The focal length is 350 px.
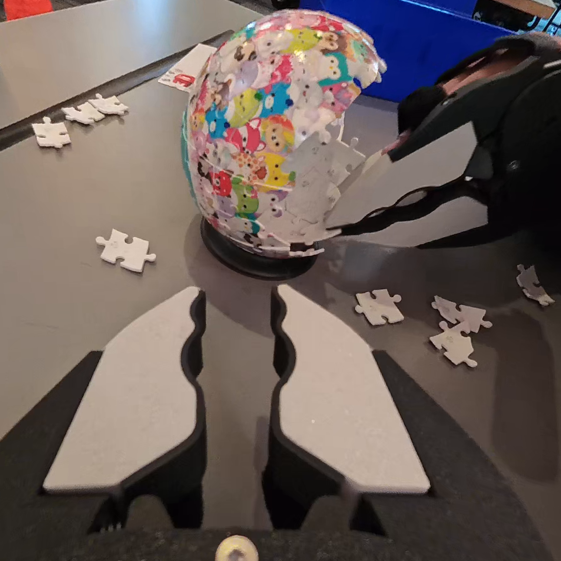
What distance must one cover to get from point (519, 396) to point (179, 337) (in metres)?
0.24

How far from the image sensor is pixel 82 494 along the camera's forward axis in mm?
54

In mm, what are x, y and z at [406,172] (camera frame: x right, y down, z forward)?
(70, -59, 217)

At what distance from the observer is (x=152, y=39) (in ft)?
1.52

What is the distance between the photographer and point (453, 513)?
5.8cm

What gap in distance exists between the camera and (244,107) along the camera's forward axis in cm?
16.6

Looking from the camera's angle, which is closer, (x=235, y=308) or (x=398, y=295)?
(x=235, y=308)

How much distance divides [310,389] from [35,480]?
58 mm

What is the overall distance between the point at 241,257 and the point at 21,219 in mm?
146

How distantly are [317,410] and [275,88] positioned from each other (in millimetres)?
142

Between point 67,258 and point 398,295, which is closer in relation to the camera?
point 67,258

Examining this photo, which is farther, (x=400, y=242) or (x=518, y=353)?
(x=518, y=353)

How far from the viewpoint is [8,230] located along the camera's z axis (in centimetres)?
20.8

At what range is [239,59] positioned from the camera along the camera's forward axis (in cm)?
17.0

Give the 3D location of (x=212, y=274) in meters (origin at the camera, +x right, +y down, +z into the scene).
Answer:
(-0.047, -0.003, 0.234)

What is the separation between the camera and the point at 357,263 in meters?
0.28

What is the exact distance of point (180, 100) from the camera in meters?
0.38

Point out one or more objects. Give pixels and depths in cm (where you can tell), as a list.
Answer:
- puzzle ball (276,134): 16.5 cm
- blue bin (389,16): 45.6 cm
- black ring stand (253,260)
